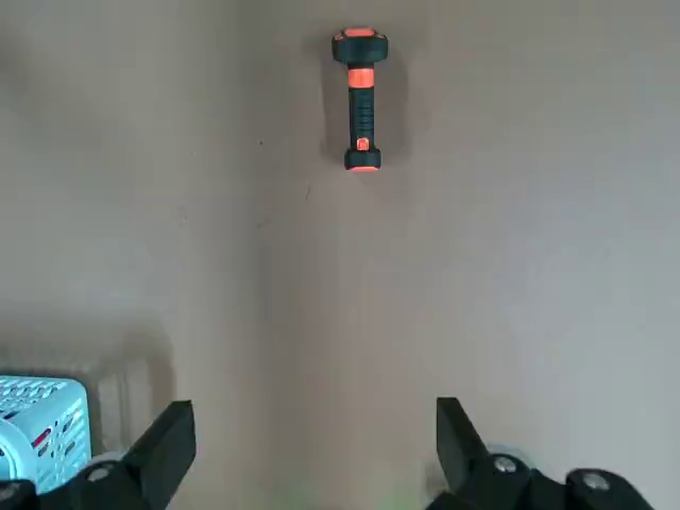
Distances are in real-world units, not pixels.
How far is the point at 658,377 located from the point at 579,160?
369 mm

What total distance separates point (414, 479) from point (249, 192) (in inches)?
21.40

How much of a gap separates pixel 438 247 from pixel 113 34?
0.55 m

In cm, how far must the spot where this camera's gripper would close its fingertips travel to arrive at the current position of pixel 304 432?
57.7

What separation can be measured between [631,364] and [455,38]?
0.56 metres

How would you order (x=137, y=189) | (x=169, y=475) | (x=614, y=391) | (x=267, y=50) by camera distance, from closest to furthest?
(x=169, y=475)
(x=267, y=50)
(x=137, y=189)
(x=614, y=391)

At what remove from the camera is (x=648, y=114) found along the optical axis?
0.57 m

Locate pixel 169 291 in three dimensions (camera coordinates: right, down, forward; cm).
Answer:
(-26.8, 5.4, 63.8)

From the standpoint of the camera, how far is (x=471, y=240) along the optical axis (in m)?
0.61

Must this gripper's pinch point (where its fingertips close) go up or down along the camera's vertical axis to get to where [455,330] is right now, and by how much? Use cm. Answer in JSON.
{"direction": "down", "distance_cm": 6.0}

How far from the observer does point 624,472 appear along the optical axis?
0.68 meters

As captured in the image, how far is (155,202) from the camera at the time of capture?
0.61 meters

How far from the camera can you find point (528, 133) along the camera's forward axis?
57.6 cm

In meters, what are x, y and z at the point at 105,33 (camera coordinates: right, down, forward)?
(-0.327, -0.310, 0.566)

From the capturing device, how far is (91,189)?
61.0 centimetres

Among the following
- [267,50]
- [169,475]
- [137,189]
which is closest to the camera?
[169,475]

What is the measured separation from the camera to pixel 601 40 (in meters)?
0.55

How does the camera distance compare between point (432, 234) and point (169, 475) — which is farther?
point (432, 234)

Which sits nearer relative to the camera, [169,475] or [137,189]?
[169,475]

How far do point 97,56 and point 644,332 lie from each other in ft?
2.96

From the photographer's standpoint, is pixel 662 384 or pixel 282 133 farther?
pixel 662 384

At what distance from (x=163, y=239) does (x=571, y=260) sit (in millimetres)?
614

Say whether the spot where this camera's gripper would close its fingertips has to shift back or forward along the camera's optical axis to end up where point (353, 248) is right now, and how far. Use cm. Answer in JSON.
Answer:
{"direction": "forward", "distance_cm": 46.0}

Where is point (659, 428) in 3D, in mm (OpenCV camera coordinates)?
(513, 277, 659)

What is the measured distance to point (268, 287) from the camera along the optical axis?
2.072 feet

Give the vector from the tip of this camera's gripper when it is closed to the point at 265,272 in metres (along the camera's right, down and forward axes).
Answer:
(-0.107, -0.031, 0.471)

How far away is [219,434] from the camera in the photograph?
684 millimetres
